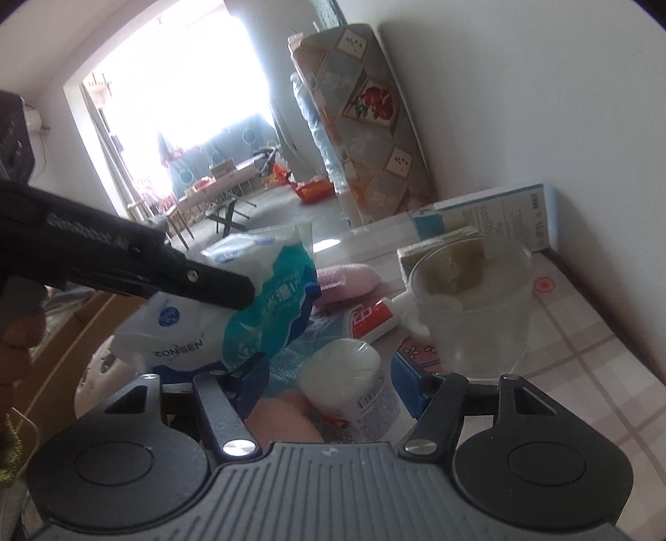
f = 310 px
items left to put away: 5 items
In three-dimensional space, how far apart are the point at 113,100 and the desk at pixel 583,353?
452.8 centimetres

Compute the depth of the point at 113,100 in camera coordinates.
268.6 centimetres

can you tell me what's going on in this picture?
a black two-jaw gripper is in front of a cluttered surface with a checked cover, with packets and containers on it and a bright window in the background.

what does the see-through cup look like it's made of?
clear plastic, by the look of it

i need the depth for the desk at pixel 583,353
15.1 centimetres

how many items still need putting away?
5 items

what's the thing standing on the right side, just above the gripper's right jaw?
it's an empty see-through cup.

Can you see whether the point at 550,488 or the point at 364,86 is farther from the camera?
the point at 364,86

